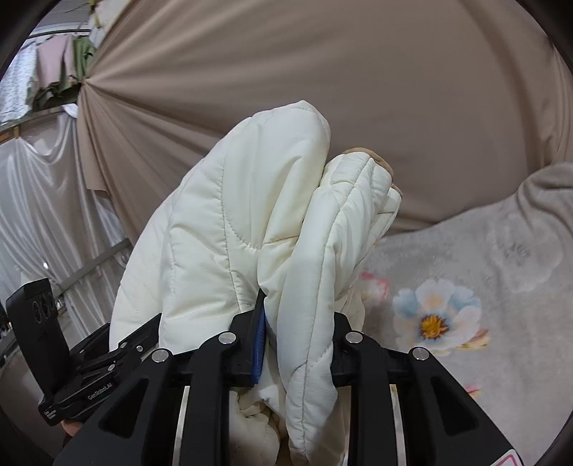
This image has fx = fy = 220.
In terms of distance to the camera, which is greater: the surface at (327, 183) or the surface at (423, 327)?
surface at (423, 327)
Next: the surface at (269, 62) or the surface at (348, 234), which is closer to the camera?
surface at (348, 234)
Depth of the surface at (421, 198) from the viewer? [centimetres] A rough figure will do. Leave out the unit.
43
